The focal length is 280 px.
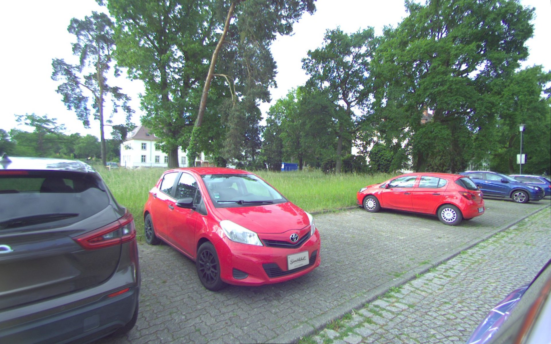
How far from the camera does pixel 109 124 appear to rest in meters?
39.0

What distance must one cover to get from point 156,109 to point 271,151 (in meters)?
30.4

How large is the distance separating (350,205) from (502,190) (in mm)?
10726

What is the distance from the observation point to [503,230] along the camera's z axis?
7693mm

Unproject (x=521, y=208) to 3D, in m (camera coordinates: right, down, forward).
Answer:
(10.47, 1.61, 11.94)

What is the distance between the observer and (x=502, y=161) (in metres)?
62.3

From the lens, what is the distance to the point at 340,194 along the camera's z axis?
11.4 metres

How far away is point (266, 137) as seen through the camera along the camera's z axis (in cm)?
5599

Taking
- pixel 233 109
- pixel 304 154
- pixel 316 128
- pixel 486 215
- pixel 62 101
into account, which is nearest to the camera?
pixel 486 215

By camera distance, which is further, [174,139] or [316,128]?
[316,128]

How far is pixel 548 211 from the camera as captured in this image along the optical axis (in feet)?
37.8

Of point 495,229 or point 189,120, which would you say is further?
point 189,120

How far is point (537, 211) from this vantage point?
37.0 feet

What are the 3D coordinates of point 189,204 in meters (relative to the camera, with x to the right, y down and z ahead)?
(-1.40, 0.59, 4.84)

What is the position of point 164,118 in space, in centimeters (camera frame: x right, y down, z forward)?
(-1090, -495, 2894)

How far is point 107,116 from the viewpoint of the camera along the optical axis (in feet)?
132

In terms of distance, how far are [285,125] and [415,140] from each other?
23.8m

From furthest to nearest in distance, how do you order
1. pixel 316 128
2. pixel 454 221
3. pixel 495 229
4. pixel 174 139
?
pixel 316 128 > pixel 174 139 > pixel 454 221 > pixel 495 229

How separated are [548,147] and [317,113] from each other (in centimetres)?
5341

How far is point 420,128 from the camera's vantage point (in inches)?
1394

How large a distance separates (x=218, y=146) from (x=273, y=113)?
91.0 feet

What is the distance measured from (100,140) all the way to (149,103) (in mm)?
13665

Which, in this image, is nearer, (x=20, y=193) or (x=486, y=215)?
(x=20, y=193)
